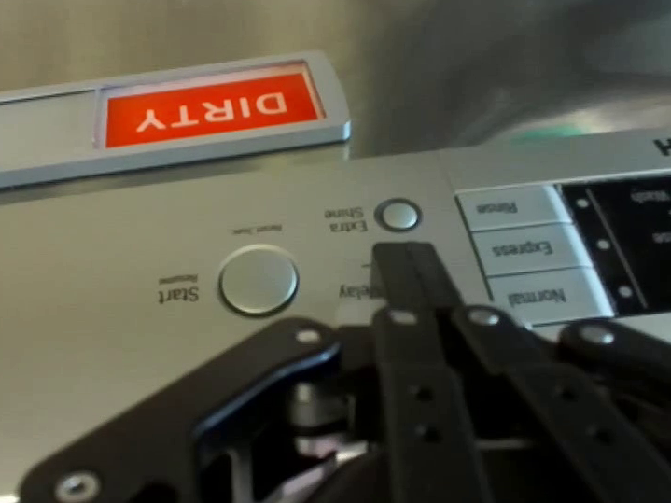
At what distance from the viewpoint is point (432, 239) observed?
193 mm

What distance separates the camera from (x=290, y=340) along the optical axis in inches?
4.64

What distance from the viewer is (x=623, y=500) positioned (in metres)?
0.079

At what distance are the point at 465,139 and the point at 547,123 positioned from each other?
0.034 meters

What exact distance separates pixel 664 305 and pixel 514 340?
0.257 ft

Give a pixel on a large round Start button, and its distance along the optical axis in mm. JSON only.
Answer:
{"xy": [259, 281], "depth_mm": 183}

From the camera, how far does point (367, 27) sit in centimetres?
31.8

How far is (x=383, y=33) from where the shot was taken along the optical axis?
0.315 m

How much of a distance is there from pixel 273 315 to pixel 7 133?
5.03 inches

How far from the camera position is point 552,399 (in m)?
0.100

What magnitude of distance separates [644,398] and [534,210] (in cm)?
9.1

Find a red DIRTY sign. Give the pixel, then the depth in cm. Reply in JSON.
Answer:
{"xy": [216, 110], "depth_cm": 24.4}

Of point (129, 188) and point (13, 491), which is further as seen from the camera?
point (129, 188)

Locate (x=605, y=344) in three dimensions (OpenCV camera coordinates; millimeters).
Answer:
(46, 16, 122)

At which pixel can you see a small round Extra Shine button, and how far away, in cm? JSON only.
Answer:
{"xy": [398, 214], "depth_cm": 19.8}

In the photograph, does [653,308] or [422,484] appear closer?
[422,484]

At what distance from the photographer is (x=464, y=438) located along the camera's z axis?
0.091 m

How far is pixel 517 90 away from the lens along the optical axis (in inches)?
11.04

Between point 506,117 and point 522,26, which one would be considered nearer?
point 506,117

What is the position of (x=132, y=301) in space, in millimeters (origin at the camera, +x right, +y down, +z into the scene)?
(-55, 14, 180)
